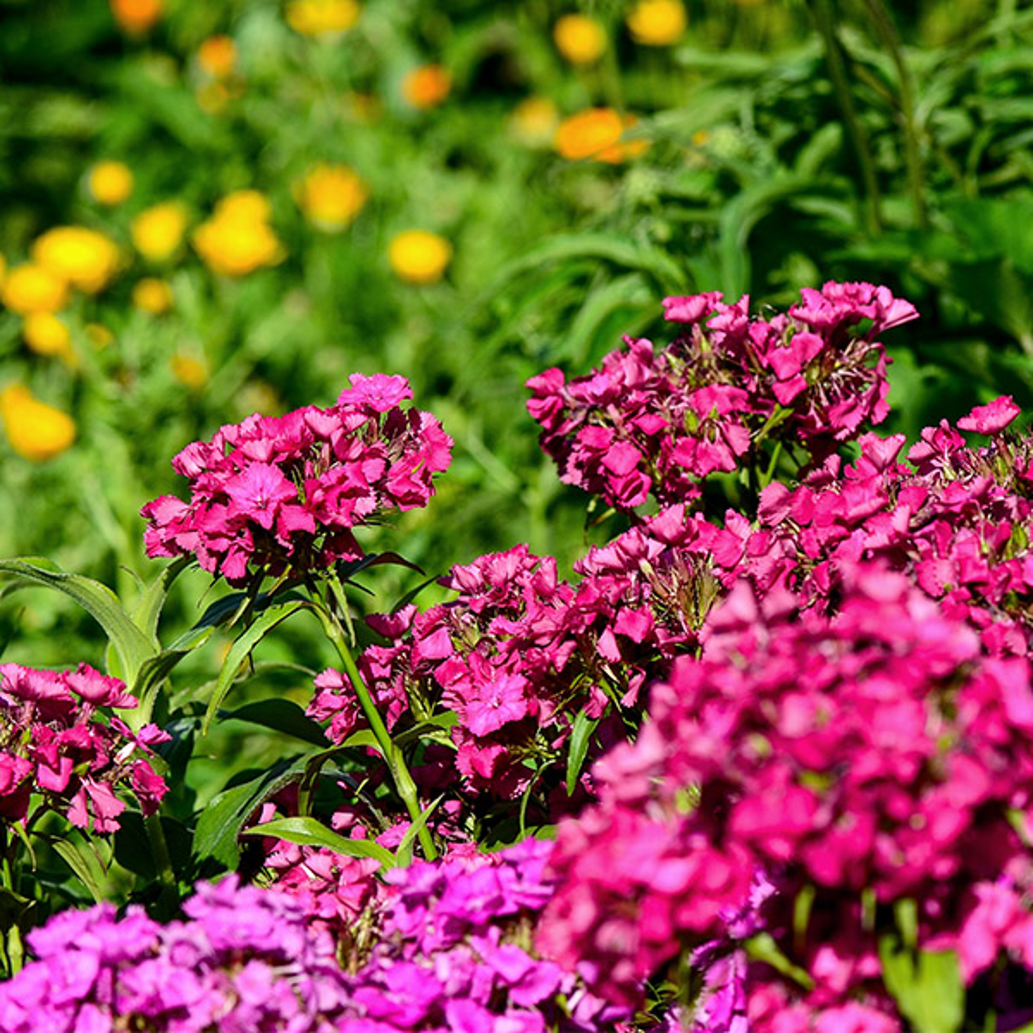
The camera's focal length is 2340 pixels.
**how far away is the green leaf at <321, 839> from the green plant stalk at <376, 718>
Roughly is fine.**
0.04 m

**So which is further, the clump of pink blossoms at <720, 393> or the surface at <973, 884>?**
The clump of pink blossoms at <720, 393>

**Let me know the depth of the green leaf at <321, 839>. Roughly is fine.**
0.63 m

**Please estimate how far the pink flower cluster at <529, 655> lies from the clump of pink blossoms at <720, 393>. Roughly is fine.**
0.09 m

